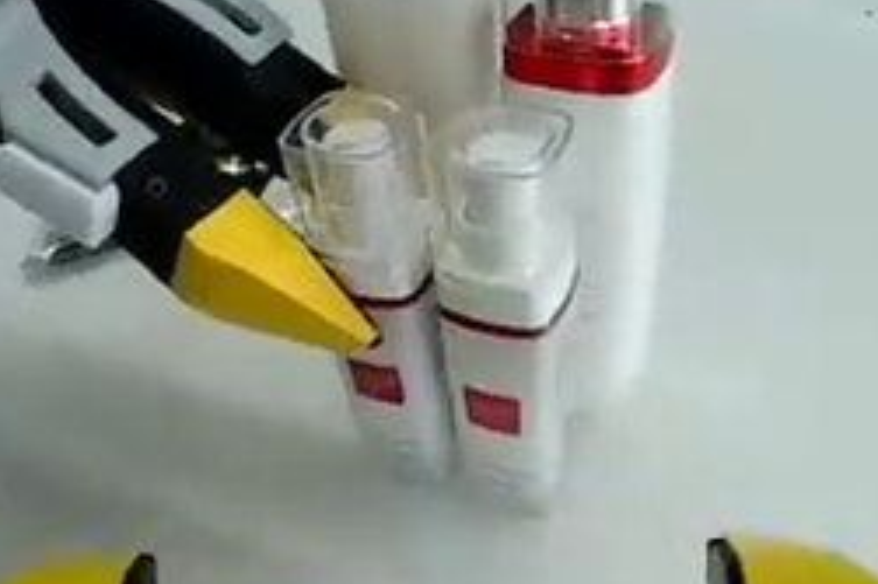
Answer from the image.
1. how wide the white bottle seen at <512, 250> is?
2.9 cm
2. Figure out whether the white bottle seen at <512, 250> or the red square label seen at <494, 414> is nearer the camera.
the white bottle
